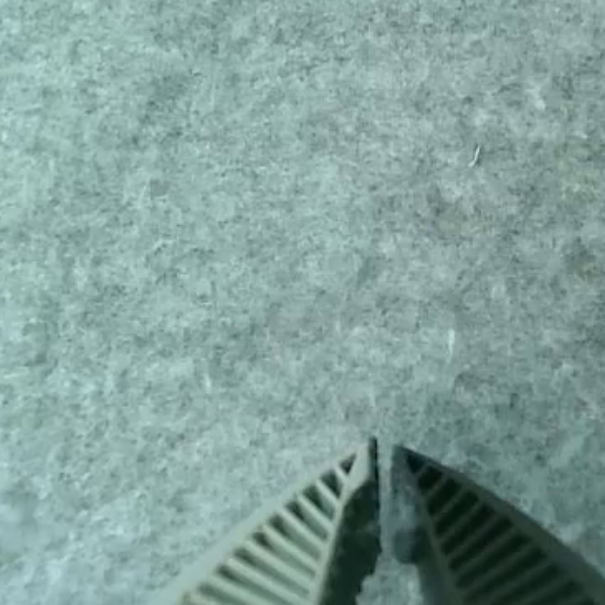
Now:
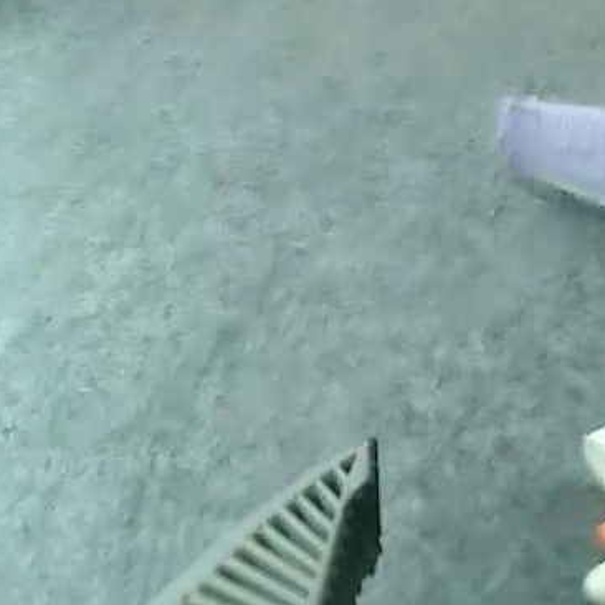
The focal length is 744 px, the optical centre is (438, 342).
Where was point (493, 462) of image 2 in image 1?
[562, 280]
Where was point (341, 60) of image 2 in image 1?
out of view
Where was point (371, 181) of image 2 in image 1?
out of view
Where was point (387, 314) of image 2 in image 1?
[404, 58]
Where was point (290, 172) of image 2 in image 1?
out of view
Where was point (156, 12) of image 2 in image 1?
out of view
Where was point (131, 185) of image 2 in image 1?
out of view
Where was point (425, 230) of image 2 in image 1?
out of view
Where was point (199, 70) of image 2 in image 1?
out of view
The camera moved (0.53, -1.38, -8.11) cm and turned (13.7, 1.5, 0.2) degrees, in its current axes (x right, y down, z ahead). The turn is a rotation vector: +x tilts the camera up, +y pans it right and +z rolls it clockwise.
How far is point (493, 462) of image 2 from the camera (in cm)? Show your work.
Match in image 1: (562, 280)
Lens distortion: small
Corrected for the turn = (562, 280) rotated by (-13.7, -1.5, -0.2) degrees = (543, 458)
Shift in x = 543 - 493 = 50 px
Pixels from centre = 543 - 438 = 105 px
Depth = (focal length · move right - pixels from centre · move ahead) / shift = (744 · 0.53 - 105 · (-8.11)) / 50 = (394.32 - (-851.55)) / 50 = 1245.87 / 50 = 24.9 cm
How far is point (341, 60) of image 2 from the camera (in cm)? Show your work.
Match in image 1: out of view, so can't triangulate
Depth by eye ≈ 35.0 cm
